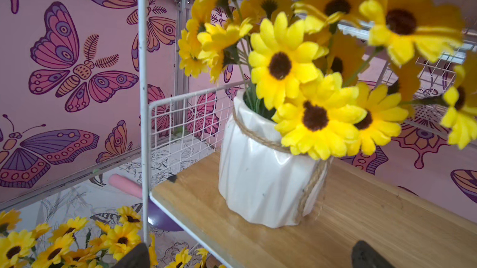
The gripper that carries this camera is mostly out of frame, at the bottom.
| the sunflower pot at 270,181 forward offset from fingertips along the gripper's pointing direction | 4.9 centimeters. |
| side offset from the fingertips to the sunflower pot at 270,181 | 1.3 centimeters right. |
